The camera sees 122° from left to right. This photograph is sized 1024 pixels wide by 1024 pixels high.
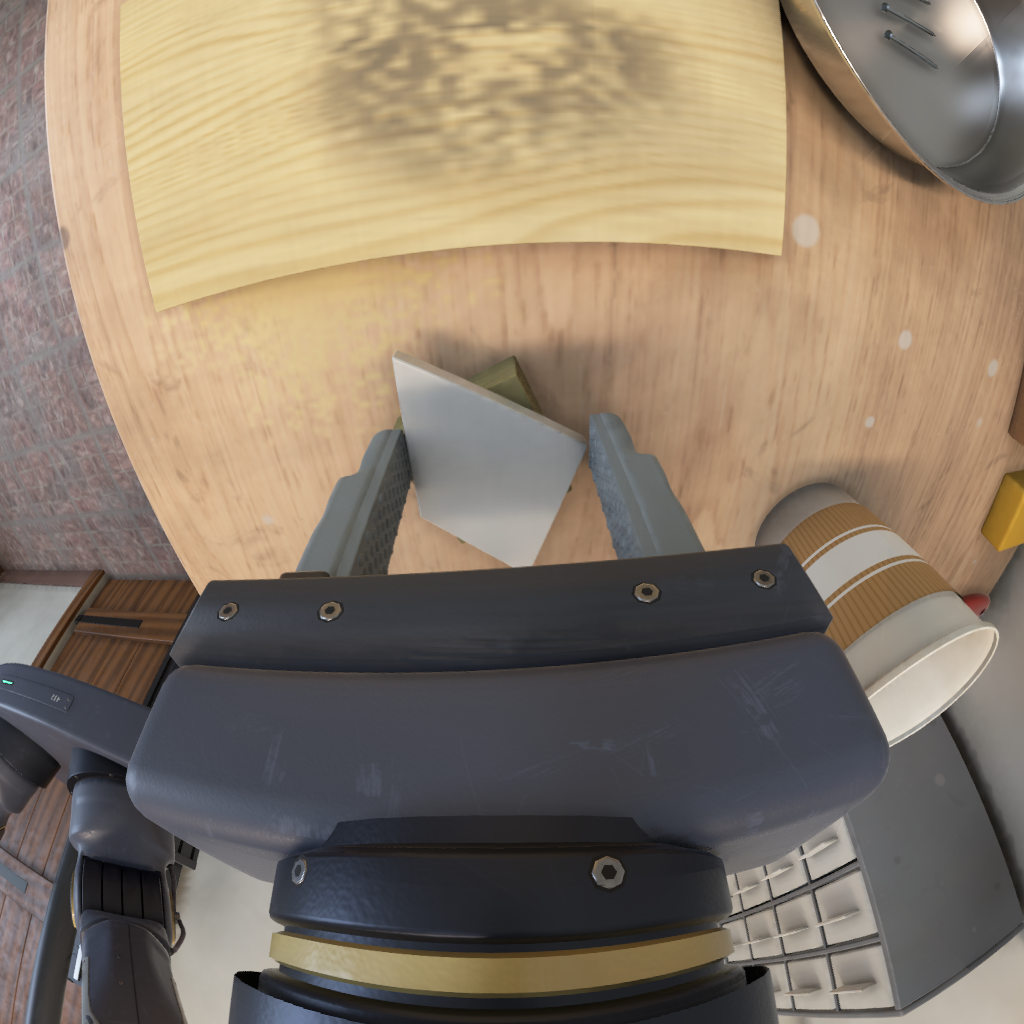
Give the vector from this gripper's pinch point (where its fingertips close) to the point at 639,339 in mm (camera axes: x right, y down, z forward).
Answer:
(52, -41, 2)

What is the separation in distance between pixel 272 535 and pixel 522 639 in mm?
189

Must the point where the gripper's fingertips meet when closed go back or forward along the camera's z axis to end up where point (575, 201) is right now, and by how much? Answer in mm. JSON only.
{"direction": "back", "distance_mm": 42}

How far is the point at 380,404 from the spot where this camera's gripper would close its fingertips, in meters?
0.052

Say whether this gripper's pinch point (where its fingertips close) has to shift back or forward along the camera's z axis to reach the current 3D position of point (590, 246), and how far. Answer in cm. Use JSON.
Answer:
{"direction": "back", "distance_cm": 1.8}

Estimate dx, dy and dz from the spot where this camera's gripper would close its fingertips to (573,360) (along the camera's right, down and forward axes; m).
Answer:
(0.027, -0.033, 0.007)

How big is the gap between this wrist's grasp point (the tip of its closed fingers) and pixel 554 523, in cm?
6.3

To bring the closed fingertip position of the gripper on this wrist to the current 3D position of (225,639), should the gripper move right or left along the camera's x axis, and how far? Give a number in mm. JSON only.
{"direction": "left", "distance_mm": 43}

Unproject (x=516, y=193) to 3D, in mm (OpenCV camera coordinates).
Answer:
(1, -93, 119)

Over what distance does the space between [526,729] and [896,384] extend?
0.231 metres

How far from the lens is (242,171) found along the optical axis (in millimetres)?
106

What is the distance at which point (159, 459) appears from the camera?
18.5cm

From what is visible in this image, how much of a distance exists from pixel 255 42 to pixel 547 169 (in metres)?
0.104

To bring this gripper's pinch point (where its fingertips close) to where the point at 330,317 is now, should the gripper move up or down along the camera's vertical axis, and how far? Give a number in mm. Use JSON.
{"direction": "up", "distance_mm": 48}

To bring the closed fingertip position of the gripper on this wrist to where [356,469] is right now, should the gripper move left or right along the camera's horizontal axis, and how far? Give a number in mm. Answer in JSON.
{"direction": "left", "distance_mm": 60}

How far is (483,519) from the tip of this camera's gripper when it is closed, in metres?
0.028

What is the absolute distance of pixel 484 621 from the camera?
7.0 cm

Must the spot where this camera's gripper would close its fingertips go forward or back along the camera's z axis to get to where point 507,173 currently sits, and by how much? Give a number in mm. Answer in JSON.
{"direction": "back", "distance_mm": 47}

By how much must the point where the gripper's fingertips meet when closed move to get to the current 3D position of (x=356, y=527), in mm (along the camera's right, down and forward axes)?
(-33, 26, -49)

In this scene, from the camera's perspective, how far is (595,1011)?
0.023 m
